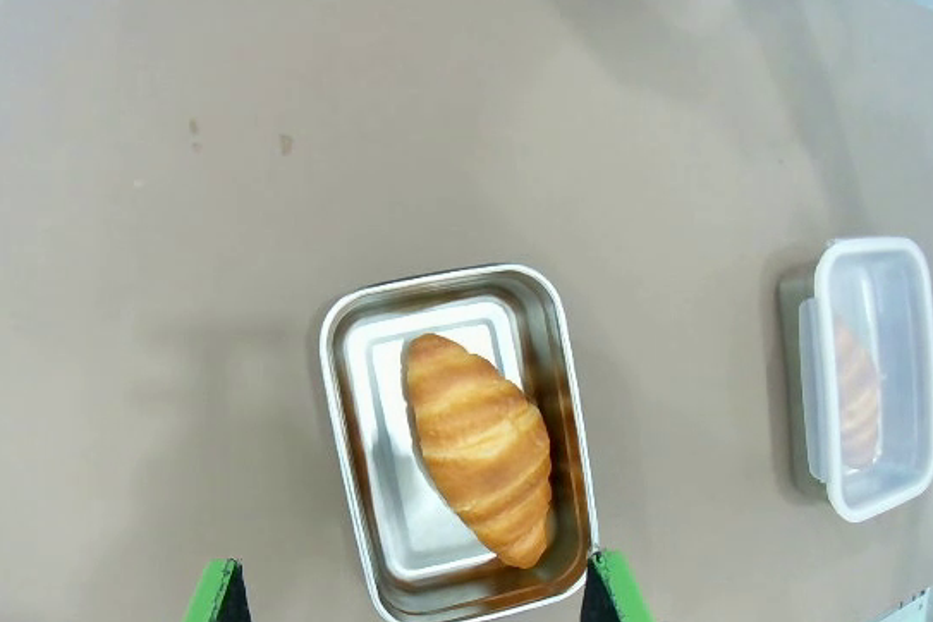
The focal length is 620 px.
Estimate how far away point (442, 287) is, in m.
0.342
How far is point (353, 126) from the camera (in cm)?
35.1
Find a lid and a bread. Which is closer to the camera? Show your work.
Lid: pixel (866, 325), depth: about 38.7 cm
Bread: pixel (481, 432), depth: about 32.1 cm
Compare the depths: 32.1 < 38.7
Closer to the camera: bread
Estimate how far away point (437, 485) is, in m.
0.337
